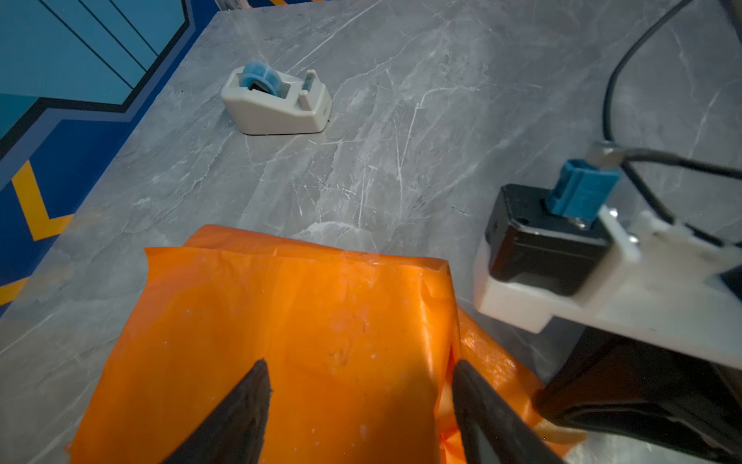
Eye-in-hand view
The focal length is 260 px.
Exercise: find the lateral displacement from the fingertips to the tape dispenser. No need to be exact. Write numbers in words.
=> left: ten centimetres
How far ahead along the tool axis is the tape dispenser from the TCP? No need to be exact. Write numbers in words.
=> twenty-five centimetres
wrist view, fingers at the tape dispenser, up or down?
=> up
